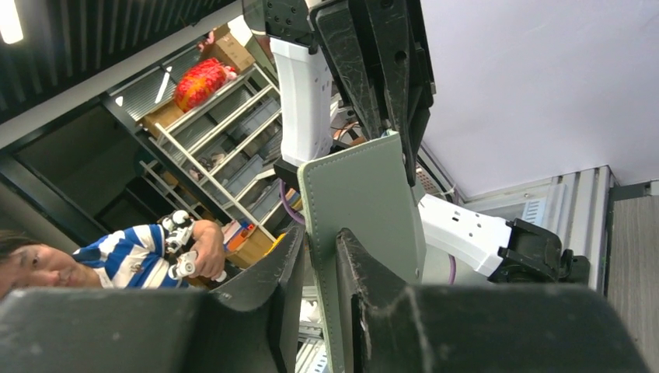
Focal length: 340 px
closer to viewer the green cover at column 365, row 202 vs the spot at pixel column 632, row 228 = The green cover at column 365, row 202
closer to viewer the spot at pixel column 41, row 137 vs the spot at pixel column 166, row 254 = The spot at pixel column 166, row 254
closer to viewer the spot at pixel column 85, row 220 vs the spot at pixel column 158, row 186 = The spot at pixel column 85, row 220
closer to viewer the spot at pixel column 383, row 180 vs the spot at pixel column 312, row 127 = The spot at pixel column 383, row 180
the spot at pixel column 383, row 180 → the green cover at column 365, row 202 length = 0.6 inches
